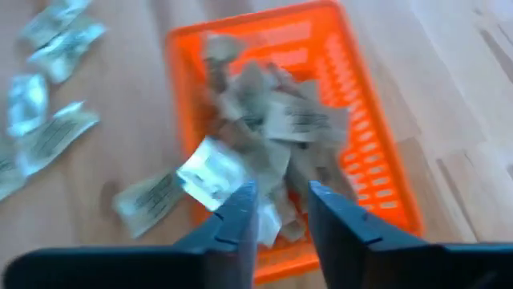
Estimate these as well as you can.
[INFO] axial distance tip to the orange bin located at (296,36) (mm): 104
[INFO] claw alignment to the orange bin located at (296,36) (mm): 15 right / 64 up
[INFO] forward gripper travel left to the stray packet located at (43,144) (mm): 90
[INFO] the stray packet located at (43,144) horizontal side vs hand: left
